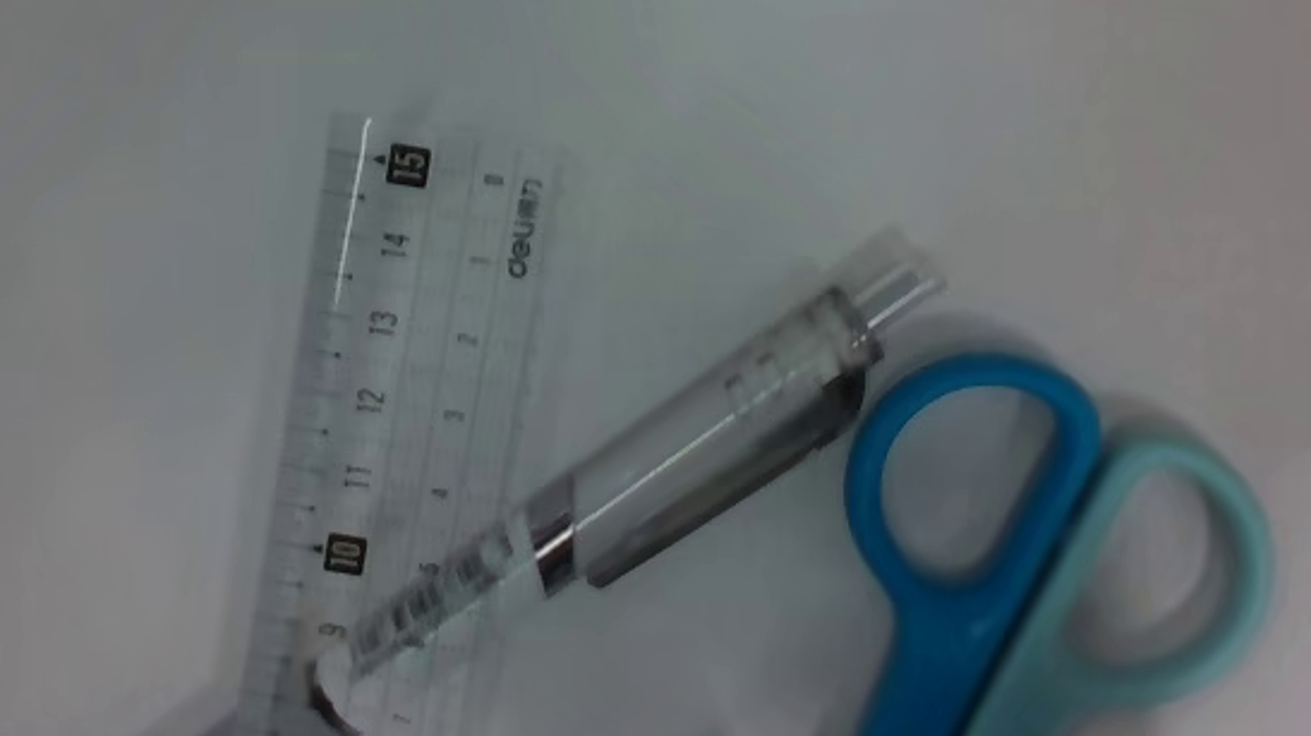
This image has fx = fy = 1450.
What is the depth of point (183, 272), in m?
0.198
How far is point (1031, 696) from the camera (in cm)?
18.2
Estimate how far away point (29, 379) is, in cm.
20.0
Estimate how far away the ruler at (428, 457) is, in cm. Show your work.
Real size ≈ 3.0 cm
Edge pixels: (285, 434), (512, 471)
Apparent size = sqrt((512 - 285)^2 + (471 - 434)^2) = 230 px
Depth = focal length * real size / apparent size = 1450 * 3.0 / 230 = 18.9 cm
